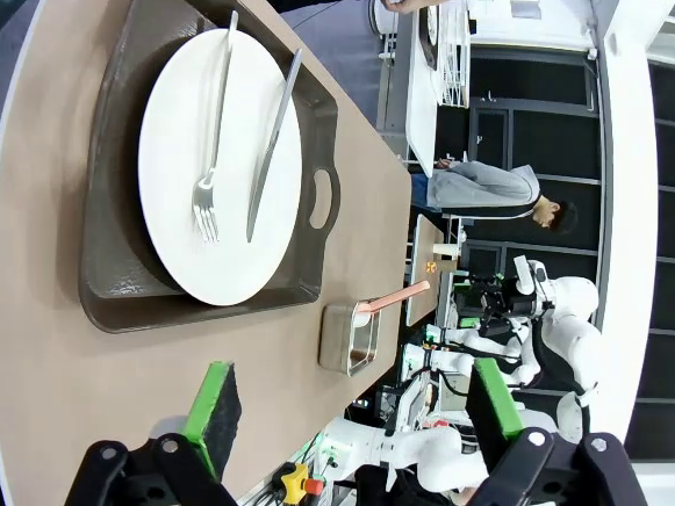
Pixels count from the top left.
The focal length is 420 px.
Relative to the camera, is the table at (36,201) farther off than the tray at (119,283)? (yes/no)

No

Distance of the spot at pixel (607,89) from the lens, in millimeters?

3563

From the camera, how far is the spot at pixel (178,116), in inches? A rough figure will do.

12

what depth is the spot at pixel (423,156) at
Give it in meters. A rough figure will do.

1.52

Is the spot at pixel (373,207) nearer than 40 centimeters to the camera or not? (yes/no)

No

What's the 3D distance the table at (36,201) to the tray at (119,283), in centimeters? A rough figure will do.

9

